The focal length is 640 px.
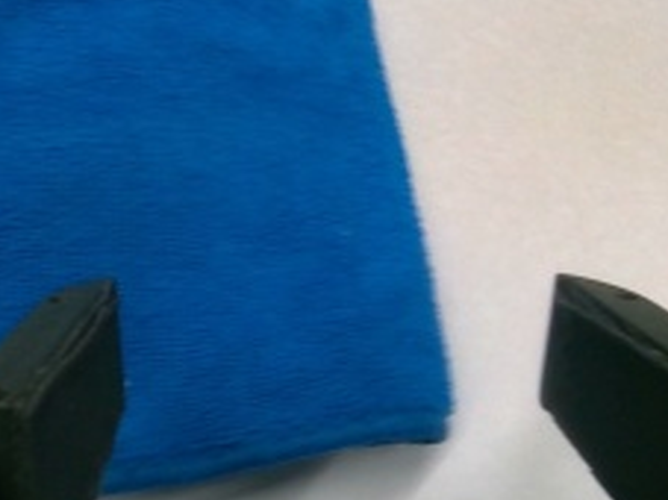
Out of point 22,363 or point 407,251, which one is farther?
point 407,251

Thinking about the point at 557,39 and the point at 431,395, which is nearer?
the point at 431,395

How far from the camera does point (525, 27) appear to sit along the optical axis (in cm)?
22.6

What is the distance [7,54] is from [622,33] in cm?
19.7

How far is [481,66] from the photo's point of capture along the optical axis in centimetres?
21.3

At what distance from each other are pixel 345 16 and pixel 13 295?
0.124 metres

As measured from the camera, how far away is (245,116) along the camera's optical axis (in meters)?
0.171

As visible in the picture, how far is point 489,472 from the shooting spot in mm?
142

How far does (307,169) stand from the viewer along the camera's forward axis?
16.3 cm

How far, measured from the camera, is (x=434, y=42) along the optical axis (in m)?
0.217

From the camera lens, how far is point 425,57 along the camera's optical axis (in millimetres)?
212

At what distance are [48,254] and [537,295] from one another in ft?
0.398

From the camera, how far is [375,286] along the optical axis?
0.482ft

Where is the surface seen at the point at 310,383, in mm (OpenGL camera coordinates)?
(-5, -28, -133)

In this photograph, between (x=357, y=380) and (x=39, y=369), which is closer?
(x=39, y=369)

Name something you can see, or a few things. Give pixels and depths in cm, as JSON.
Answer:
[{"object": "cloth", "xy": [83, 177], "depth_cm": 15.5}]

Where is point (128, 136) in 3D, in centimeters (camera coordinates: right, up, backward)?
(-5.4, 3.0, -16.4)

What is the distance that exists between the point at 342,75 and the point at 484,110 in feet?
0.157
